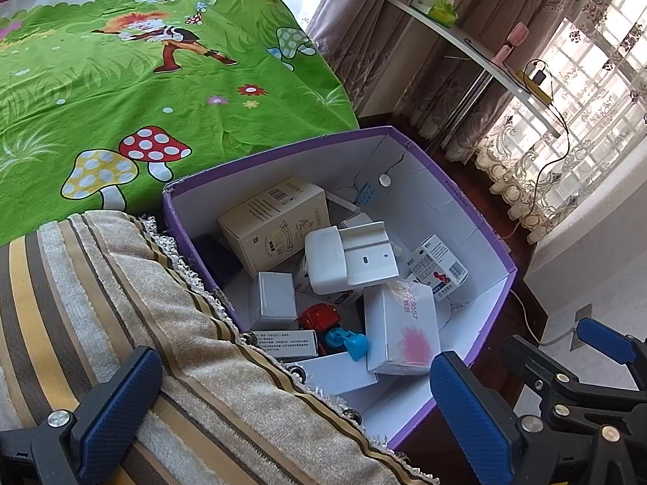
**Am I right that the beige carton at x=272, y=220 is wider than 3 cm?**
Yes

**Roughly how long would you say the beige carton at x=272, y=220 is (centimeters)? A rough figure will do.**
10 cm

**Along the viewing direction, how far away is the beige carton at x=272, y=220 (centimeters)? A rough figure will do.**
29 cm

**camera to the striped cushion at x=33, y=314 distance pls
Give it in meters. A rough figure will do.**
0.09 m

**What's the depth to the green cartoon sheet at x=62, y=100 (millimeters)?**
246 mm

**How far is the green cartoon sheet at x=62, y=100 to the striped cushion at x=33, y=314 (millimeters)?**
276 mm

